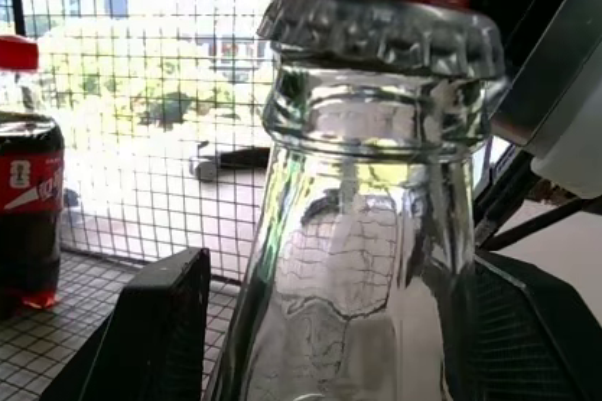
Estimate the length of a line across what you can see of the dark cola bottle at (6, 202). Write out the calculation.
Real size ≈ 15.1 cm
Opposite edges: (6, 36), (6, 316)
Apparent size = 316 - 36 = 280 px
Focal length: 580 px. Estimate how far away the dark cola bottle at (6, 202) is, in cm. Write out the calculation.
Distance from the camera = focal length × real size / apparent size = 580 × 15.1 / 280 = 31.3 cm
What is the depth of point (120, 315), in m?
0.08
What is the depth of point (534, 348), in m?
0.07
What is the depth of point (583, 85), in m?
0.09
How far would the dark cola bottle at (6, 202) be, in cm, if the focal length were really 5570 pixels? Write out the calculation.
Distance from the camera = focal length × real size / apparent size = 5570 × 15.1 / 280 = 300.4 cm
